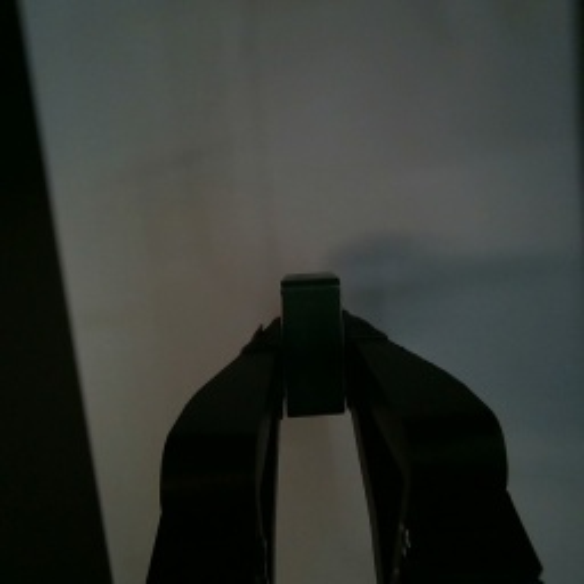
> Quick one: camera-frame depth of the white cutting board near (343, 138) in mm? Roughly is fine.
The white cutting board near (343, 138) sits about 190 millimeters away.
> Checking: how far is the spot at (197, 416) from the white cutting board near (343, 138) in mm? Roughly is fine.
Best guess: 146 millimeters.
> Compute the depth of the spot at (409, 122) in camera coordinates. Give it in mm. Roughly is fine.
184 millimeters.
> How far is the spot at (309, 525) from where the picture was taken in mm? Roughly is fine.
204 millimeters.
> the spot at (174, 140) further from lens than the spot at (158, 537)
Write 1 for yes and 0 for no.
1
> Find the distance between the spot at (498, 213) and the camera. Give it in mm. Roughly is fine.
Estimated at 182 millimeters.
